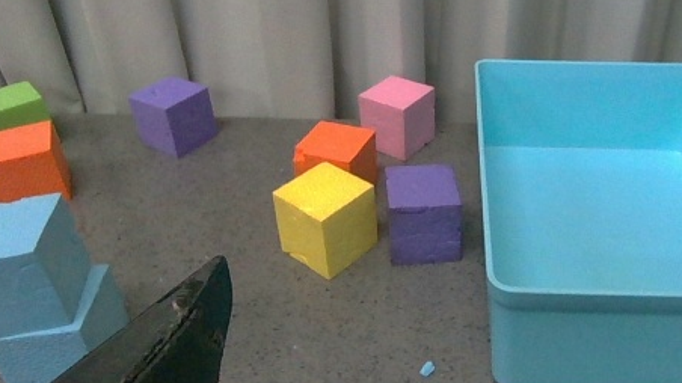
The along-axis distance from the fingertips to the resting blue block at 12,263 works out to 6.9 in.
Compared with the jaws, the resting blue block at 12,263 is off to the left.
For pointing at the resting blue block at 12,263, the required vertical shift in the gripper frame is down.
